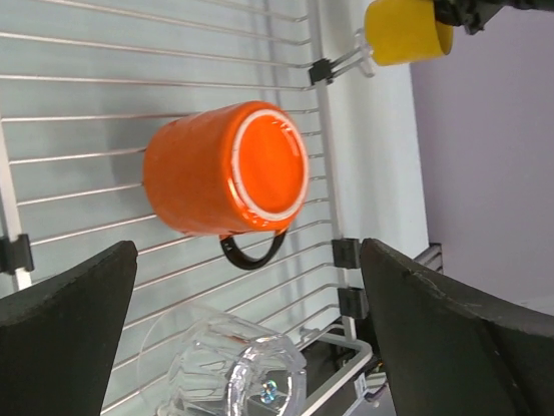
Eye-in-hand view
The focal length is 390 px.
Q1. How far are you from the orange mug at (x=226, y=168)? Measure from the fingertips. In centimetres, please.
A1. 8.0 cm

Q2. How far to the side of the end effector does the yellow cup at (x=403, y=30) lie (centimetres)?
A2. right 17.9 cm

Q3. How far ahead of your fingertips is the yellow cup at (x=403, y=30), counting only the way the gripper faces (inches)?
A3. 14.1 in

